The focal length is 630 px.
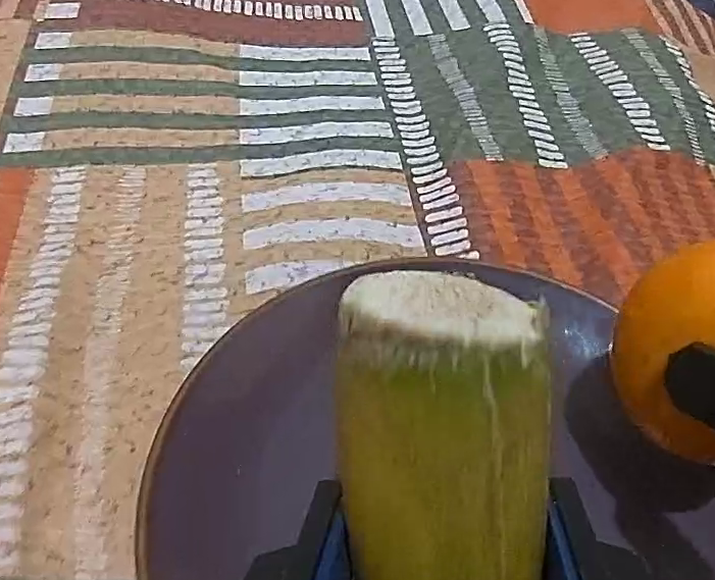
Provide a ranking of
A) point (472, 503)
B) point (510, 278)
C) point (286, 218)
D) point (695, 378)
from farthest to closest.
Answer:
point (286, 218)
point (510, 278)
point (695, 378)
point (472, 503)

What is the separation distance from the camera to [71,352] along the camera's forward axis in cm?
19.5

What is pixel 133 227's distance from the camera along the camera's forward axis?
0.246m

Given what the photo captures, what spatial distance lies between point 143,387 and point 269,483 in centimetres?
6.0

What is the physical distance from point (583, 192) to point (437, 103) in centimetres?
9.2

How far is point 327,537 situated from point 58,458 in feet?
0.359

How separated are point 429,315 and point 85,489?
12.8 centimetres

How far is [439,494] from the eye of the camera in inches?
3.48

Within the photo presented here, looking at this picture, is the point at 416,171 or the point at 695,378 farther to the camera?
the point at 416,171

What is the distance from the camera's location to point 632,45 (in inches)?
14.15

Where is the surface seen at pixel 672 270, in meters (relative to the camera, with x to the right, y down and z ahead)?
(0.083, -0.006, 0.152)

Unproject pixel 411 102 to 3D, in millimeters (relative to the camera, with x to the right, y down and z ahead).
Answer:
(27, -100, 325)

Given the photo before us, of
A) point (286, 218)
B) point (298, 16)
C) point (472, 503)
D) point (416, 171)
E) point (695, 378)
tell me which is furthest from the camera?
point (298, 16)

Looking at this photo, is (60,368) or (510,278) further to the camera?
(510,278)

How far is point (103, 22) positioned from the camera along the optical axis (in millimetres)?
311

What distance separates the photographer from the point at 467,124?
1.003 feet

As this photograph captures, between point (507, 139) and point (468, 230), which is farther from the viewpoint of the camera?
point (507, 139)

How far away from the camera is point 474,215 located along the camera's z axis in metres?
0.268

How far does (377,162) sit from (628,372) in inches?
6.58

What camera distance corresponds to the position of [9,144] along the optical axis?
263mm

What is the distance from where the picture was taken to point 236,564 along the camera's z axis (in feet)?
0.471

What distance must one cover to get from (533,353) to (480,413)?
11 mm

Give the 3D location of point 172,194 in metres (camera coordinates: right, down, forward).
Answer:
(-0.080, -0.042, 0.262)
